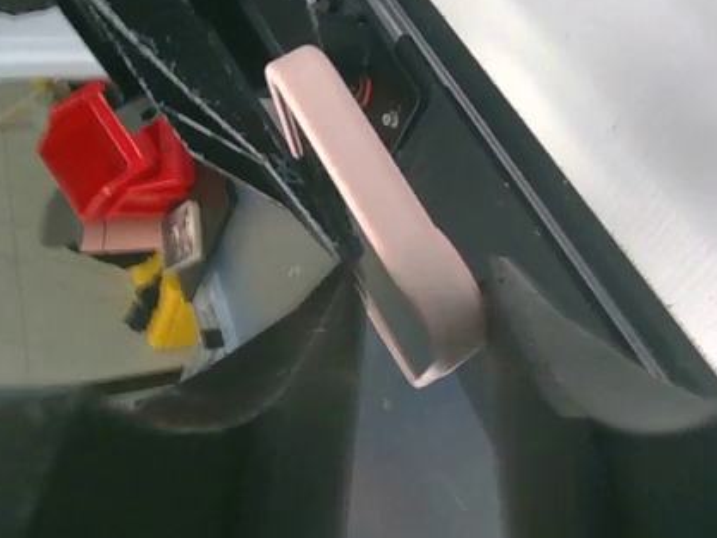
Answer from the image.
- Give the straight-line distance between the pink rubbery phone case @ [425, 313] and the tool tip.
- Distance from the claw tips to the pink rubbery phone case @ [425, 313] is estimated at 30mm.
